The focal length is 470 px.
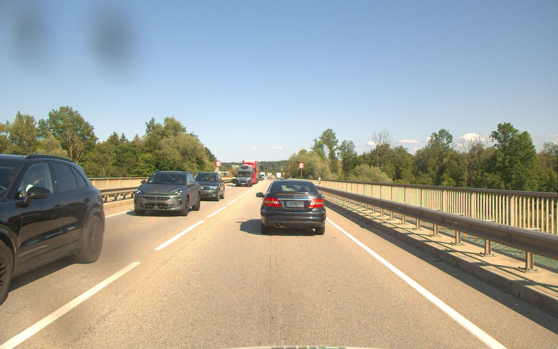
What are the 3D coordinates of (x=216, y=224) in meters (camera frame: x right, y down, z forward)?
(-2.16, 1.61, 15.14)

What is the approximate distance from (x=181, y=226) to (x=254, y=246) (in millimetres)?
4431

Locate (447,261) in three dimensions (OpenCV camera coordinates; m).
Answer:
(3.04, 1.58, 8.70)

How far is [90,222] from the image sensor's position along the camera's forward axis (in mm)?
7829

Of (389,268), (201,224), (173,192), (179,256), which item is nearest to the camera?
(389,268)

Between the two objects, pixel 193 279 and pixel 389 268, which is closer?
pixel 193 279

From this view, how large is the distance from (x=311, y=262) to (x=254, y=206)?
16.0 meters

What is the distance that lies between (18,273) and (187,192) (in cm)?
1168

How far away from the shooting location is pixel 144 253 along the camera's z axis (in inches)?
362

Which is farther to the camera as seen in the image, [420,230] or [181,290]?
[420,230]

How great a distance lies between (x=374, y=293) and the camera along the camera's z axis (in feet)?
21.0

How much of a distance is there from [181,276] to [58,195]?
212cm

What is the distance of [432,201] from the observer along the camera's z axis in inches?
574

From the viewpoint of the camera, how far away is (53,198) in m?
6.14

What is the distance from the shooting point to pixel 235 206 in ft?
79.2

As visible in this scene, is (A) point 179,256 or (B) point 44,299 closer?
(B) point 44,299

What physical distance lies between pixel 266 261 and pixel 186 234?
14.1ft

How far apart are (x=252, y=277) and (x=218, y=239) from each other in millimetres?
4346

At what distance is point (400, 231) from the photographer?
39.9ft

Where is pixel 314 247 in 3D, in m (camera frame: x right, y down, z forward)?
(0.69, 1.60, 10.35)

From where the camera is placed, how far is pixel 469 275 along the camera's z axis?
7588 mm

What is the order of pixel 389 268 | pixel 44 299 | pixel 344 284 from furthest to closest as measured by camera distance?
pixel 389 268 > pixel 344 284 > pixel 44 299

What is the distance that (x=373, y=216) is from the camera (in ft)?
56.0
